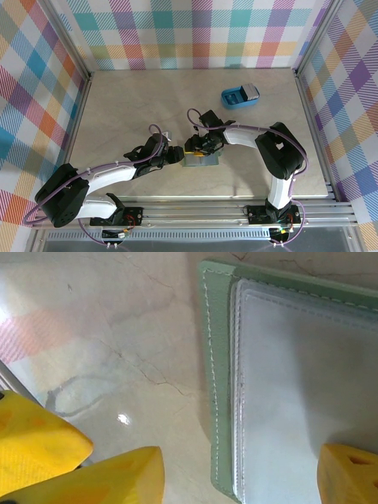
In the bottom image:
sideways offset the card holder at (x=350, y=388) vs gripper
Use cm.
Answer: 3 to the right
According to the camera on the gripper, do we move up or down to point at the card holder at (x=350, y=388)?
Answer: up
